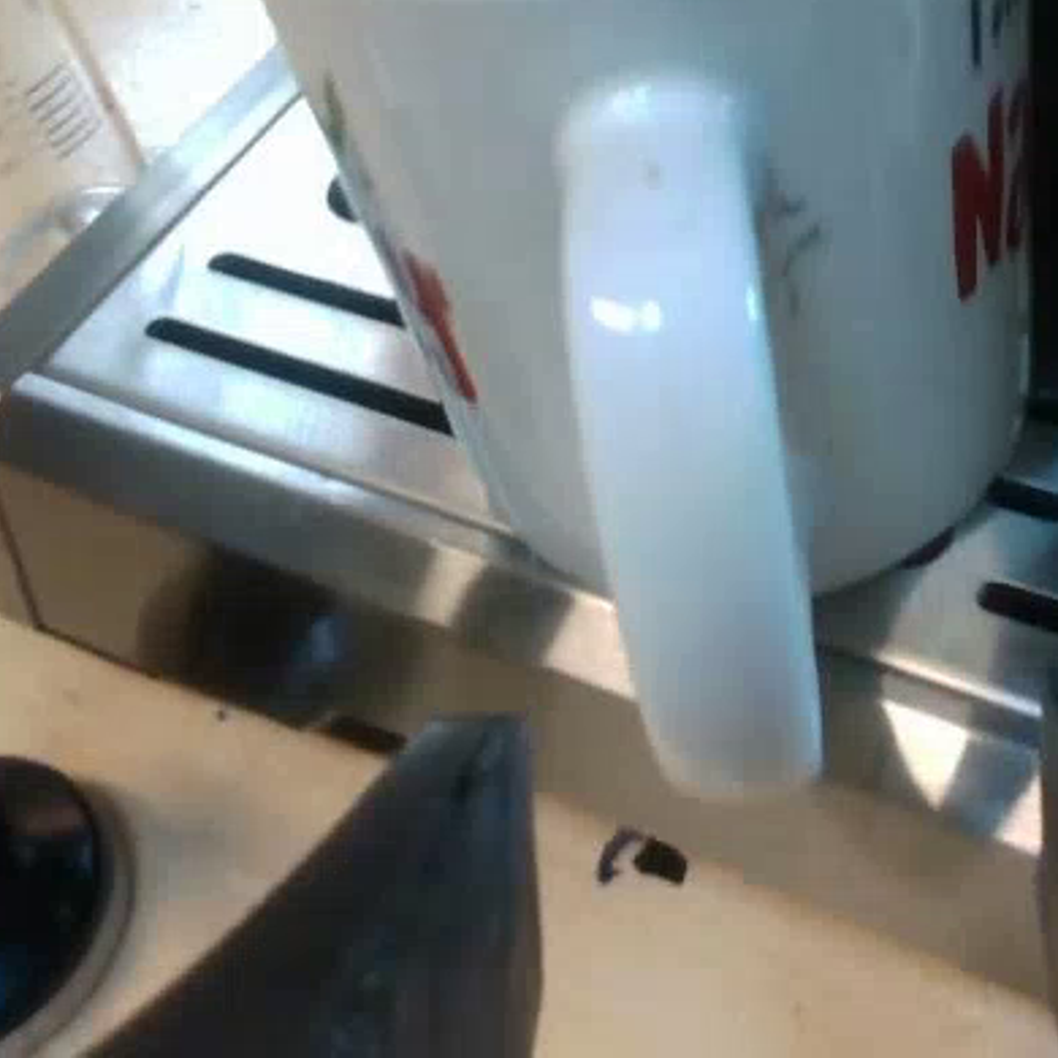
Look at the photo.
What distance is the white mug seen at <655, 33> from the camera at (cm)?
Roughly 13.8 cm.

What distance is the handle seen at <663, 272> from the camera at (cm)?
Roughly 12.9 cm.

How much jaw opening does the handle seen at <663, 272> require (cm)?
Roughly 1.5 cm.

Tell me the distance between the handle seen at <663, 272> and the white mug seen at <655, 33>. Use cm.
Roughly 2.3 cm.

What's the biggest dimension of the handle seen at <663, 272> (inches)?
Roughly 2.4 in.

